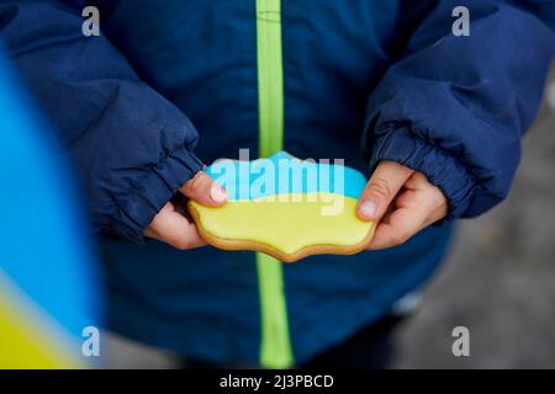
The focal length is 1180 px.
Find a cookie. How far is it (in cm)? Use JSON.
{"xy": [285, 208], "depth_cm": 68.5}
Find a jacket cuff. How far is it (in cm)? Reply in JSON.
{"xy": [427, 165], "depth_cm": 67.1}
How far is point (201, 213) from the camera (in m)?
0.675
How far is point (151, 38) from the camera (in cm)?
69.6
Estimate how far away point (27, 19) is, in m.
0.665
